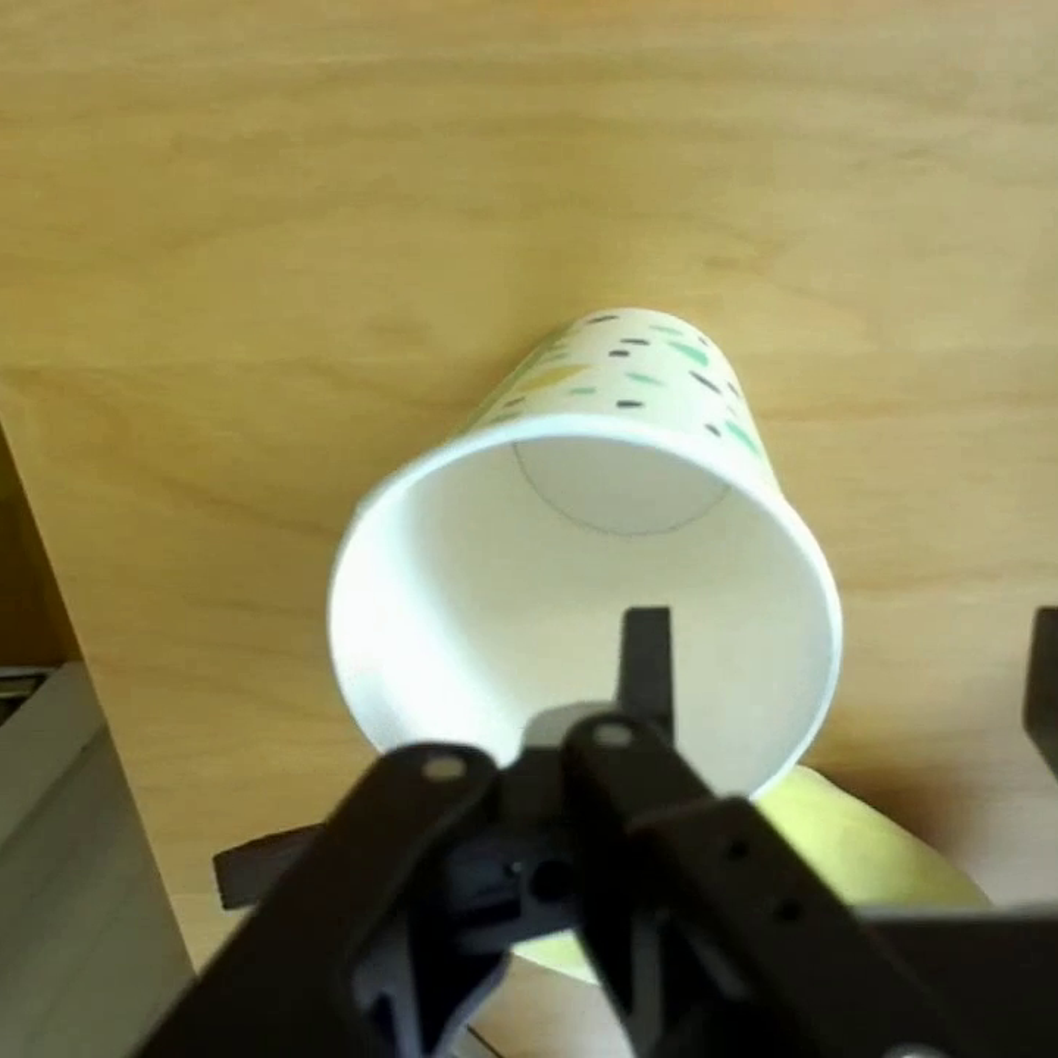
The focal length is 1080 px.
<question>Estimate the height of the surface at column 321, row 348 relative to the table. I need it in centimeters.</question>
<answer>Its height is 0.0 cm.</answer>
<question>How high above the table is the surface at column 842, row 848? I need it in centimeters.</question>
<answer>Its height is 3.8 cm.</answer>
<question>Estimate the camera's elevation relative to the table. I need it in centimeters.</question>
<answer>It's 26.2 cm up.</answer>
